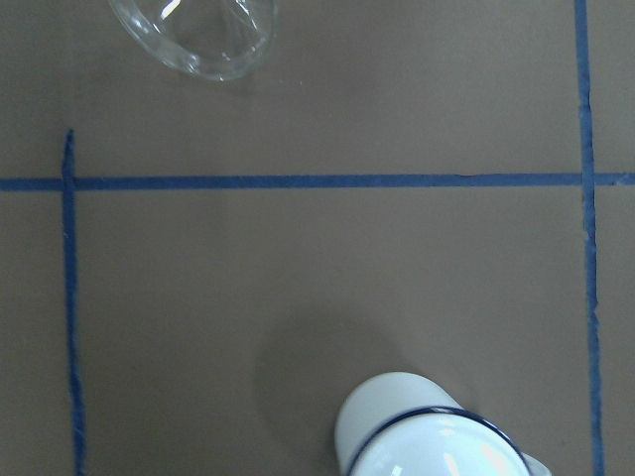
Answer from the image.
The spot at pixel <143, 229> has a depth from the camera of 0.35 m.
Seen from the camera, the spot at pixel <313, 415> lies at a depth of 0.35 m.
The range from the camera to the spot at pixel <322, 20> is 0.35 m.
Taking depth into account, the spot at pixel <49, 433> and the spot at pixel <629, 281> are 0.46 m apart.
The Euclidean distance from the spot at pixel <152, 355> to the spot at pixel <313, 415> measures 0.13 m.
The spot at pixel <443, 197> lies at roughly 0.36 m from the camera.
